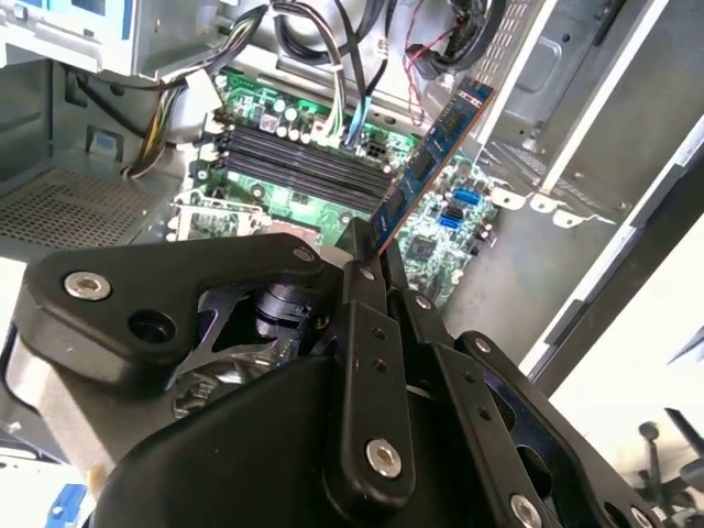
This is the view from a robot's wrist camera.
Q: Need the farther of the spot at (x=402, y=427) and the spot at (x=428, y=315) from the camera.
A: The spot at (x=428, y=315).
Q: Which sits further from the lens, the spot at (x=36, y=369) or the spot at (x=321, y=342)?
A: The spot at (x=321, y=342).
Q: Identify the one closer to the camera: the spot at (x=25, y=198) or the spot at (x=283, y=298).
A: The spot at (x=283, y=298).
